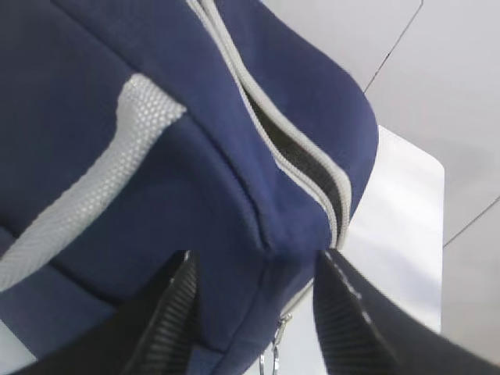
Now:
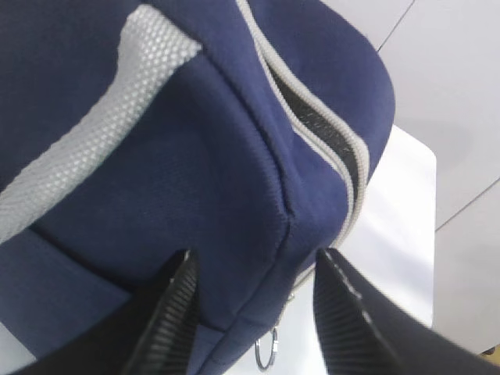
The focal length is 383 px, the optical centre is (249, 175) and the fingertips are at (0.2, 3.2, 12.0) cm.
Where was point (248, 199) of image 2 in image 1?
[231, 236]
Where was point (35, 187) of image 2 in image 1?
[50, 230]
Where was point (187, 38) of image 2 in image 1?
[174, 102]
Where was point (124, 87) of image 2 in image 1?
[122, 146]
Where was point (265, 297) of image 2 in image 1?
[255, 322]
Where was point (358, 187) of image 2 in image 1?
[341, 215]
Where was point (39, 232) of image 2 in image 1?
[55, 266]
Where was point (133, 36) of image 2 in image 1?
[129, 102]
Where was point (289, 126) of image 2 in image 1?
[273, 165]
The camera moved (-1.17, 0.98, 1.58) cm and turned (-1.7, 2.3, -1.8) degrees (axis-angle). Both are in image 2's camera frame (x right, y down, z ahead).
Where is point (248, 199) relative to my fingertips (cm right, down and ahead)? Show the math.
Same point in image 1: (231, 236)
Lens distortion: small
Without the rotation = (231, 236) rotated by (1.7, -2.3, 1.8) degrees = (214, 224)
Disparity in x = 214 - 248 = -34 px
Pixels from centre = 214 - 249 = -35 px
Depth = (focal length * move right - pixels from centre * move ahead) / disparity = (383 * (-1.17) - (-35) * 1.58) / (-34) = (-448.11 - (-55.3)) / (-34) = -392.81 / (-34) = 11.6 cm
Right of the camera = (x - centre x) * depth / focal length = (248 - 249) * 11.6 / 383 = 0.0 cm
Down from the camera = (y - centre y) * depth / focal length = (199 - 175) * 11.6 / 383 = 0.7 cm
From the fingertips = (right, down, depth) - fingertips = (0.0, 0.7, 11.6) - (0.2, 3.2, 12.0) = (-0.2, -2.5, -0.4) cm
Between the fingers? no
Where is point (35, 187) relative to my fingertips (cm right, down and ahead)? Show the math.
Same point in image 1: (50, 230)
Lens distortion: small
Without the rotation = (50, 230) rotated by (1.7, -2.3, 1.8) degrees = (29, 213)
Disparity in y = 213 - 187 = 26 px
Pixels from centre = 213 - 175 = 38 px
Depth = (focal length * move down - pixels from centre * move ahead) / disparity = (383 * 0.98 - 38 * 1.58) / 26 = (375.34 - 60.04) / 26 = 315.3 / 26 = 12.1 cm
Right of the camera = (x - centre x) * depth / focal length = (35 - 249) * 12.1 / 383 = -6.8 cm
Down from the camera = (y - centre y) * depth / focal length = (187 - 175) * 12.1 / 383 = 0.4 cm
From the fingertips = (right, down, depth) - fingertips = (-6.8, 0.4, 12.1) - (0.2, 3.2, 12.0) = (-7.0, -2.8, 0.1) cm
Between the fingers? no
